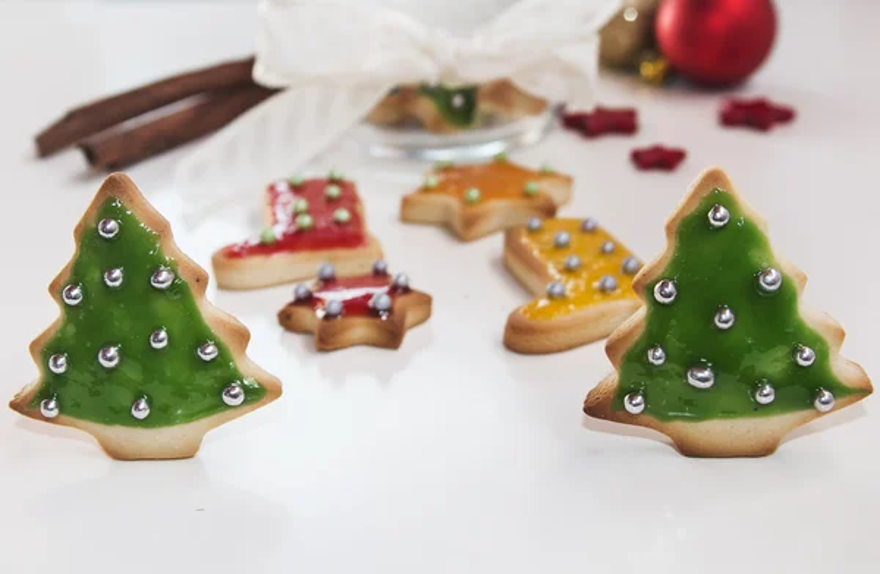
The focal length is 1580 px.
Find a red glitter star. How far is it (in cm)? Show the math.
Pixel: (754, 113)
Edges: (720, 113), (794, 115)
Size in pixels = √((794 - 720)² + (115 - 113)²) = 74 px
Real size ≈ 2.5 cm
Distance from the camera = focal length × real size / size in pixels = 1580 × 2.5 / 74 = 53.4 cm
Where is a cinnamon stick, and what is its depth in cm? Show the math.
Pixel: (140, 103)
Edges: (35, 140), (253, 62)
Size in pixels = √((253 - 35)² + (140 - 62)²) = 232 px
Real size ≈ 7.6 cm
Distance from the camera = focal length × real size / size in pixels = 1580 × 7.6 / 232 = 51.8 cm
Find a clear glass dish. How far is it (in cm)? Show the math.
Pixel: (455, 140)
Edges: (358, 140), (546, 132)
Size in pixels = √((546 - 358)² + (140 - 132)²) = 188 px
Real size ≈ 6.3 cm
Distance from the camera = focal length × real size / size in pixels = 1580 × 6.3 / 188 = 52.9 cm
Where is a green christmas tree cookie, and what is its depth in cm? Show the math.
Pixel: (725, 336)
Edges: (698, 178), (745, 454)
Size in pixels = √((745 - 698)² + (454 - 178)²) = 280 px
Real size ≈ 6.7 cm
Distance from the camera = focal length × real size / size in pixels = 1580 × 6.7 / 280 = 37.8 cm
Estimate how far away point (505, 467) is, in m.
0.382
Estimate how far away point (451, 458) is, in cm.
38.4
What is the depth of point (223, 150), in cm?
51.2
